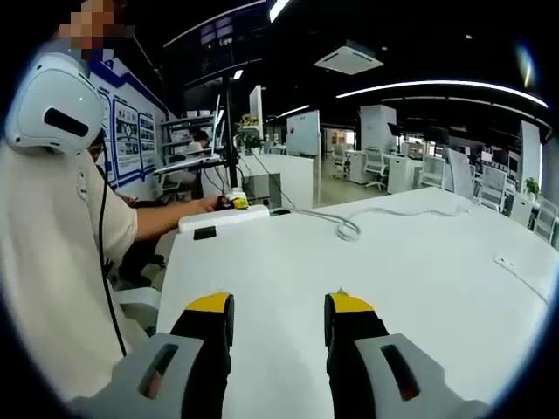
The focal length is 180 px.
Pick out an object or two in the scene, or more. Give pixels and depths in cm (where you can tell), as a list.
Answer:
- white tabletop (288, 262): 27.5 cm
- beige shirt (52, 253)
- grey cable (349, 229)

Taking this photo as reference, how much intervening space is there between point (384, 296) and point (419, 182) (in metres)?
3.50

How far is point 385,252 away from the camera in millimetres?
275

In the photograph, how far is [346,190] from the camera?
11.706 feet

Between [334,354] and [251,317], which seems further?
[251,317]

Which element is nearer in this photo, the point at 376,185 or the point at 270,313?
the point at 270,313

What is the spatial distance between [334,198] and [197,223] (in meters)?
2.93

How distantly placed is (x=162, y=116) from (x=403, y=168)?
5726 millimetres

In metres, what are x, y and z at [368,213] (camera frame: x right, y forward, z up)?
(0.234, 0.442, -0.002)

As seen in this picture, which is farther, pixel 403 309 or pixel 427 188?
pixel 427 188

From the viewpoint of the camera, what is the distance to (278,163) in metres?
1.84

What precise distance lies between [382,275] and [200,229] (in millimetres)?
371

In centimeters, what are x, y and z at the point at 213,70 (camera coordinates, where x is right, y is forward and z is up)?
(-27.7, 56.9, 60.4)

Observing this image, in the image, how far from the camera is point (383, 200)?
1.766 feet

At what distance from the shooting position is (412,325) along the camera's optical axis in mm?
134

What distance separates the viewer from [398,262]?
9.66 inches

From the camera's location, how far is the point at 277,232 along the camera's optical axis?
0.37 metres

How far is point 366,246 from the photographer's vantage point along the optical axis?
299 millimetres
